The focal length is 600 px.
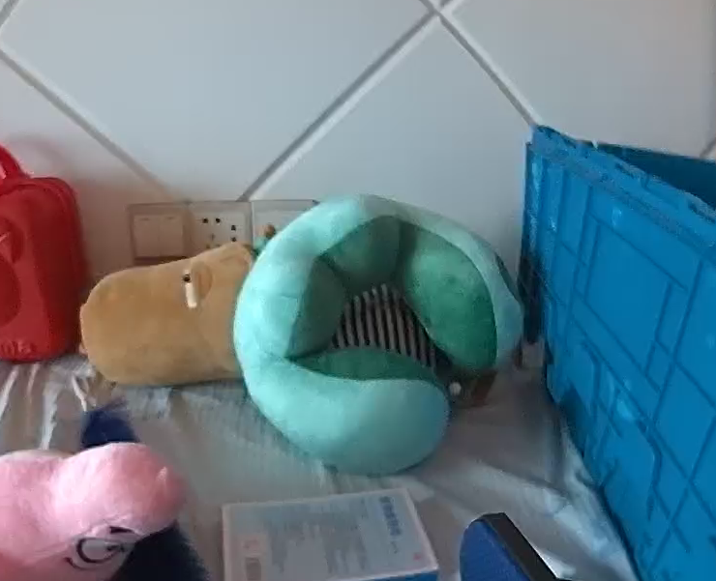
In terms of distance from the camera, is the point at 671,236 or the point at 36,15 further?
the point at 36,15

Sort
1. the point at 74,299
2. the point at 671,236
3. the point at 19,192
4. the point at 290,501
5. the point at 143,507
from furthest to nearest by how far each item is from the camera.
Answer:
the point at 74,299, the point at 19,192, the point at 290,501, the point at 671,236, the point at 143,507

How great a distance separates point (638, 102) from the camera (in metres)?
0.780

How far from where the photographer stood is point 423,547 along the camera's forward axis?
1.492ft

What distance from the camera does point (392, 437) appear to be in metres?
0.532

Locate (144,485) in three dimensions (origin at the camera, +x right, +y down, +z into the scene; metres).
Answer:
(-0.111, 0.104, 0.291)

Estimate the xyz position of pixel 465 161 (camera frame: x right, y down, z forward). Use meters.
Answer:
(0.150, -0.173, 0.796)

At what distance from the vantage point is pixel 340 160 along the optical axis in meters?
0.780

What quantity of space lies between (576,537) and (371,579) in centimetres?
20.1

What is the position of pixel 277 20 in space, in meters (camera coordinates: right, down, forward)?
(-0.087, -0.343, 0.702)

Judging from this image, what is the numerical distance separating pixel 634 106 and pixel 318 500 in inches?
27.21

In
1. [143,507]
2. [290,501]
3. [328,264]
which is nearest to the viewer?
[143,507]

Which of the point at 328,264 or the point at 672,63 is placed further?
the point at 672,63

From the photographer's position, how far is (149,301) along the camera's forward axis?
63.4cm

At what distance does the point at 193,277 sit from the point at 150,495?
0.377 m

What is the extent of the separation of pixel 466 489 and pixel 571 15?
2.035 ft

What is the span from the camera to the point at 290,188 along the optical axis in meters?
0.789

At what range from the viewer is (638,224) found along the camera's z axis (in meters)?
0.418

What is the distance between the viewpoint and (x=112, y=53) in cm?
69.1

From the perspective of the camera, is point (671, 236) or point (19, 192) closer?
point (671, 236)

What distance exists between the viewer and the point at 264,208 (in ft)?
2.587

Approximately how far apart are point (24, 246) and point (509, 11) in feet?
2.244

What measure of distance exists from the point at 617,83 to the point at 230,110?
1.782 feet
